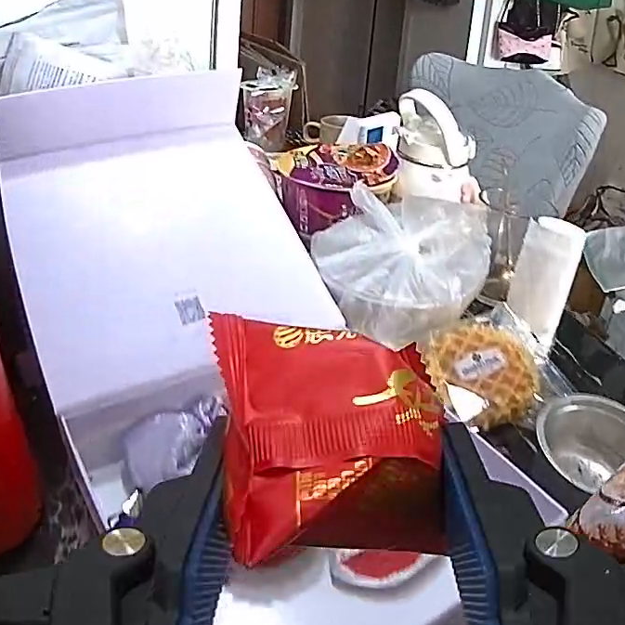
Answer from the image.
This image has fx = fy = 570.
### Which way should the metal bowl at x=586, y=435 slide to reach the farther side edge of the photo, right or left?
left

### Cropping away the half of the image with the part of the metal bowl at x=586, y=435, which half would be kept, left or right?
left

